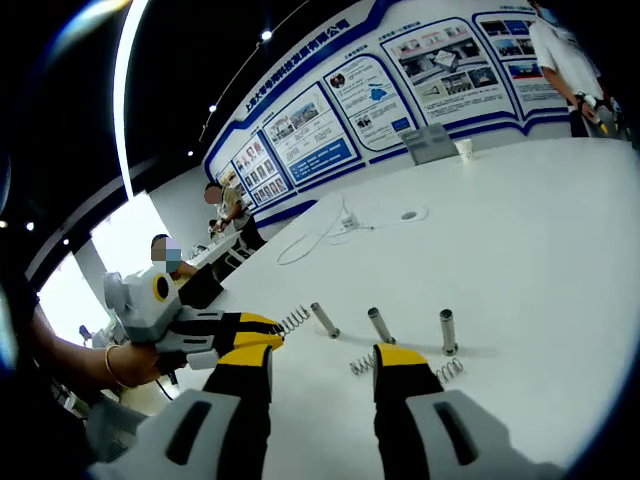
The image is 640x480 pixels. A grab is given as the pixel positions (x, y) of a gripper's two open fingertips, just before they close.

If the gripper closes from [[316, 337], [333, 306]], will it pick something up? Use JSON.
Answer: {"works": true}

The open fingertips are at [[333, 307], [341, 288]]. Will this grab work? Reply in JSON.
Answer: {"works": false, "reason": "misses"}

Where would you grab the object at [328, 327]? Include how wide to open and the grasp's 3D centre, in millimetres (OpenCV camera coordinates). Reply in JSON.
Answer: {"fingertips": [[320, 330], [329, 312]], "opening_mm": 32, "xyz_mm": [2, 97, 264]}

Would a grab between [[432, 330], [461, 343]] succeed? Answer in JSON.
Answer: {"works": true}

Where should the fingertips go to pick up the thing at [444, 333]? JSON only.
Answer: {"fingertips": [[432, 341], [463, 327]]}

